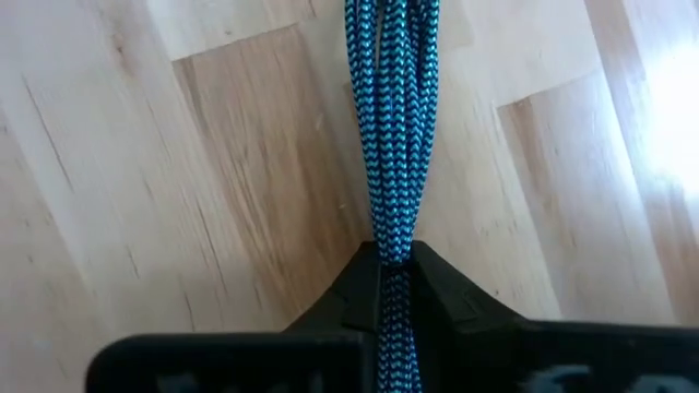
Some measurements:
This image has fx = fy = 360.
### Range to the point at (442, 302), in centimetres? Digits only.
7

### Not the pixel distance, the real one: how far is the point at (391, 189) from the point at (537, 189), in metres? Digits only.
0.05

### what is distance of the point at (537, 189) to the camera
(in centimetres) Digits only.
10

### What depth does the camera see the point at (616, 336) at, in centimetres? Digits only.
3

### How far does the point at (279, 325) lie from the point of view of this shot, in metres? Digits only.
0.10

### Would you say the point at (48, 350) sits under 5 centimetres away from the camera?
no

